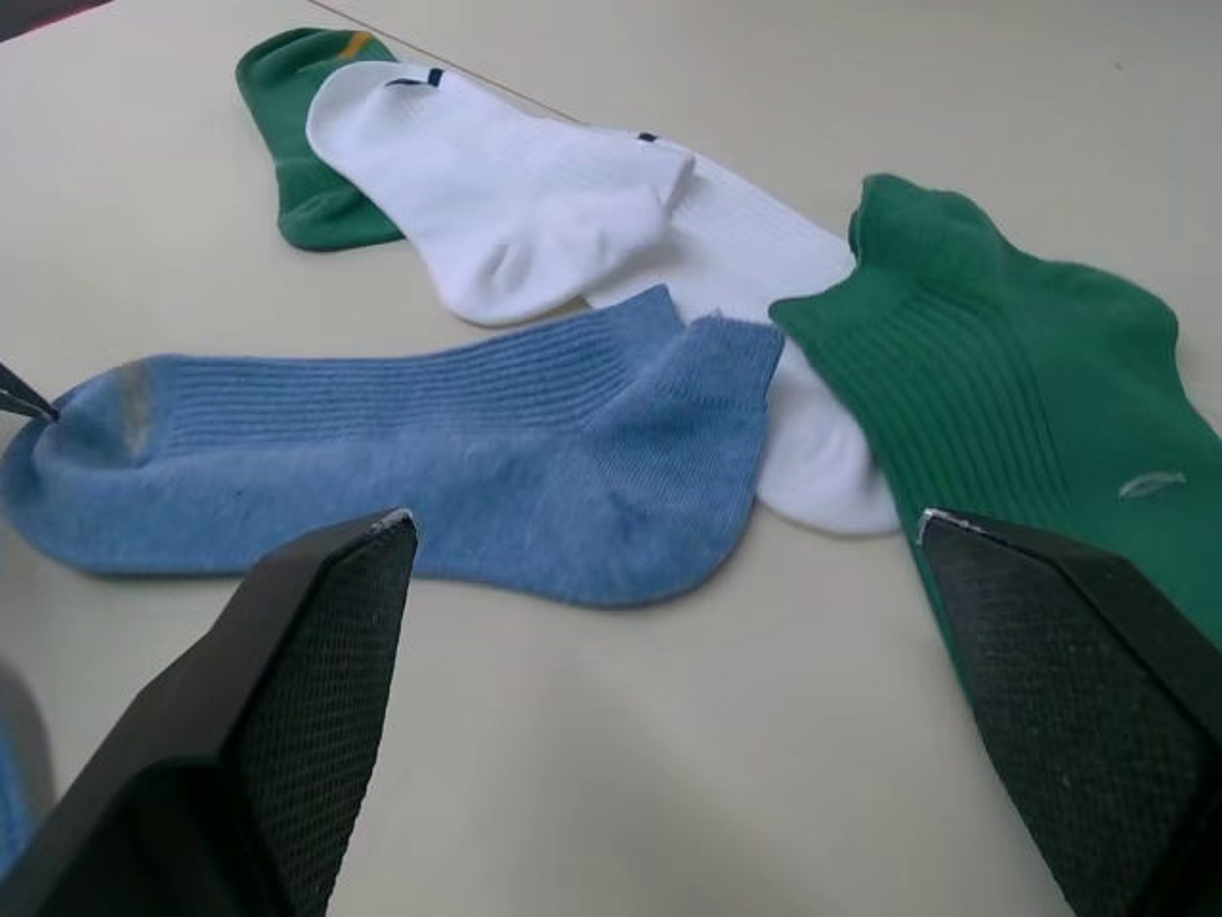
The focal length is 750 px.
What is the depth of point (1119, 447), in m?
0.168
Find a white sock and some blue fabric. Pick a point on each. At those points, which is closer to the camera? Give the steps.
White sock: pixel (736, 253), depth ≈ 24.4 cm
Blue fabric: pixel (569, 459), depth ≈ 19.2 cm
Depths: 19.2 < 24.4
Answer: blue fabric
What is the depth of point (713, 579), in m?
0.172
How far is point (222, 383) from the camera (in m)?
0.233
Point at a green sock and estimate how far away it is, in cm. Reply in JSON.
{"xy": [329, 214], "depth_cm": 29.3}
